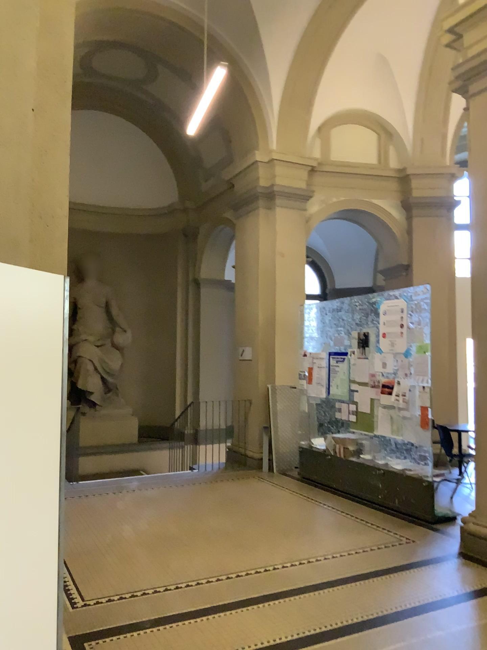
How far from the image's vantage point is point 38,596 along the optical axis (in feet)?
6.33

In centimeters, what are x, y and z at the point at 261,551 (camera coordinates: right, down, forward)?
(16, 197, 458)

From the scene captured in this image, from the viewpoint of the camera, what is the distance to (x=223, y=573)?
4.07 m

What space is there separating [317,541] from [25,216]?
3.86 meters

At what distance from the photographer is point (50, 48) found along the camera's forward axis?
2654mm

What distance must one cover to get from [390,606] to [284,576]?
0.83 metres

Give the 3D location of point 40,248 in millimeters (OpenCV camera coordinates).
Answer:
(-922, -315, 2471)

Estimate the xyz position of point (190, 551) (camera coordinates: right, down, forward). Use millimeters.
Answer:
(-437, 1947, 4527)

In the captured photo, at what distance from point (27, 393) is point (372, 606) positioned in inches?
112

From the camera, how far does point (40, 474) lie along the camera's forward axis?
1.95 m

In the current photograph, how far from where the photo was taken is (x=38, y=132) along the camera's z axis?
256 centimetres

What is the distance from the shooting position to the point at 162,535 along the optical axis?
4910 millimetres

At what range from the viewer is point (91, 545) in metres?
4.55

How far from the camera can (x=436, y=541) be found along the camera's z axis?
15.8ft

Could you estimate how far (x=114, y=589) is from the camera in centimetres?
373
